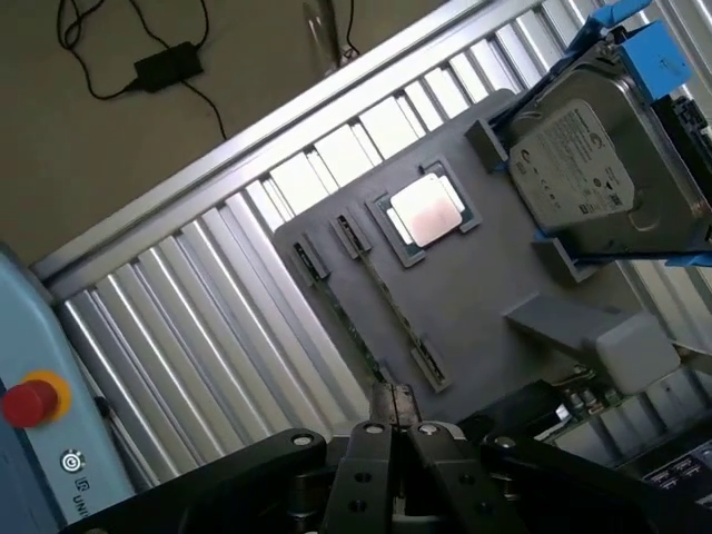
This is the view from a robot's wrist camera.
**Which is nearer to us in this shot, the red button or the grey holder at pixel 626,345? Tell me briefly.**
The grey holder, I think.

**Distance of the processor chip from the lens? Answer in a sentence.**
The processor chip sits about 12.2 inches away.

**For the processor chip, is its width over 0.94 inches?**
Yep

